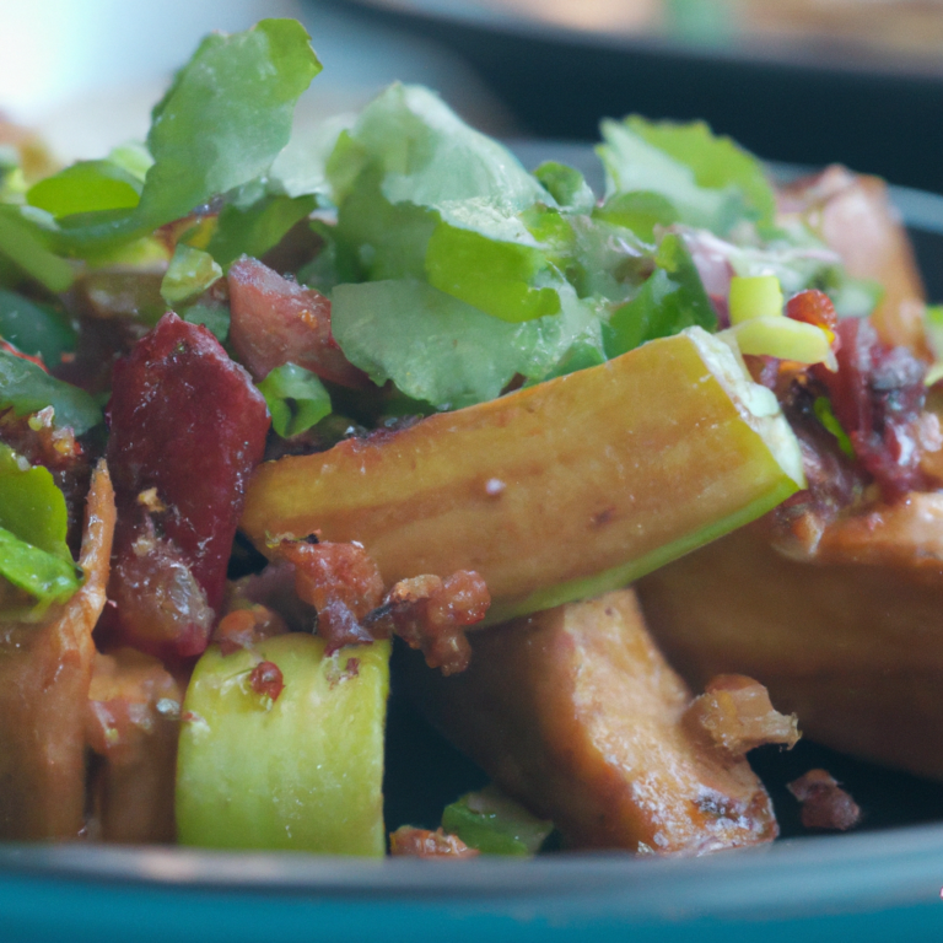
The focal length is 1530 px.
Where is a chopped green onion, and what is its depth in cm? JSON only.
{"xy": [754, 297], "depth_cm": 14.9}
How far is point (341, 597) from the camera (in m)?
0.135
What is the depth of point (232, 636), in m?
0.135
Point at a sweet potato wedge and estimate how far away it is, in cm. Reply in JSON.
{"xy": [551, 480], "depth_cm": 13.7}
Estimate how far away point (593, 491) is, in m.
0.136
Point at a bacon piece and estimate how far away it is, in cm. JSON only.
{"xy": [184, 465], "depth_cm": 13.7}
